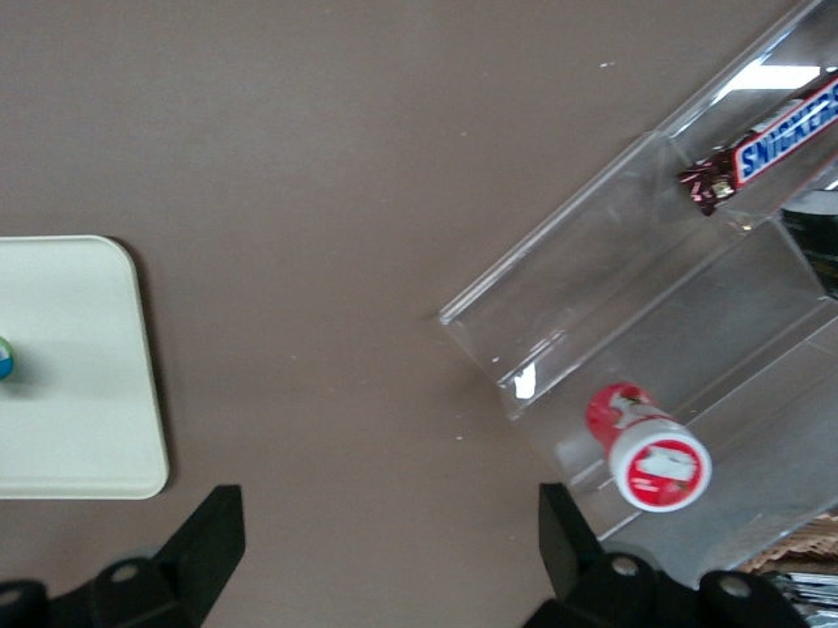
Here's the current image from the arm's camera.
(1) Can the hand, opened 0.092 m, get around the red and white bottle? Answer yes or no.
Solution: yes
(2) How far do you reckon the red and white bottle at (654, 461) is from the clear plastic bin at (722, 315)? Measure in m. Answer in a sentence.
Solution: It's about 0.211 m.
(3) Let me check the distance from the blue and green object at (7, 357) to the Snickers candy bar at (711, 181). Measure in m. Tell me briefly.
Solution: ~0.642 m
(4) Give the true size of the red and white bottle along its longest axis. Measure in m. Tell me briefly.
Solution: Maybe 0.093 m.
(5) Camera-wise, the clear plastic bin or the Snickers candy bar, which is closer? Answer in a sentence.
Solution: That would be the Snickers candy bar.
